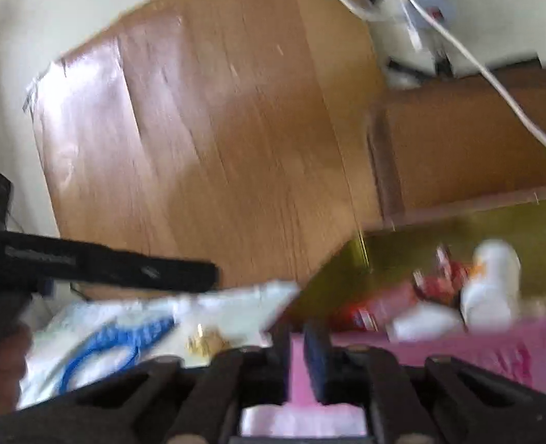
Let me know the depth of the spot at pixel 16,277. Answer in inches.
6
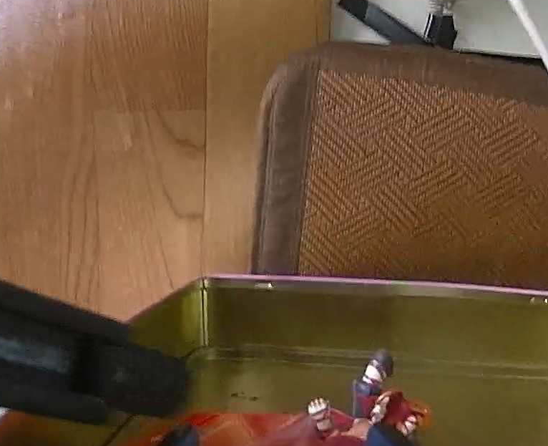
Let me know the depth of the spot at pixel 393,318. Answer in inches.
15
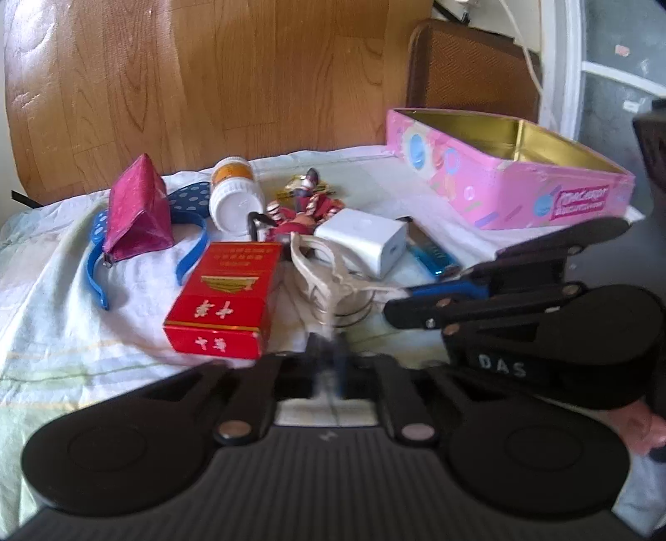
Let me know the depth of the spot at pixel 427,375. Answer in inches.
3
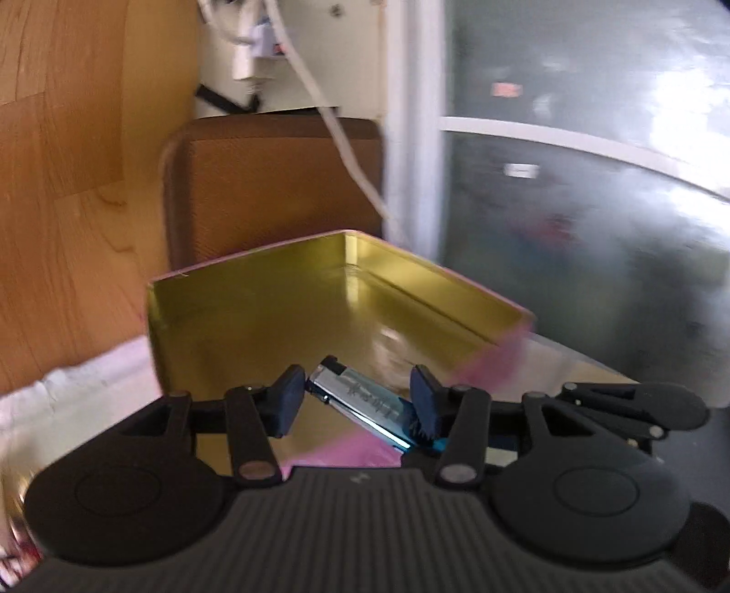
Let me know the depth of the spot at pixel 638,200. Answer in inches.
12
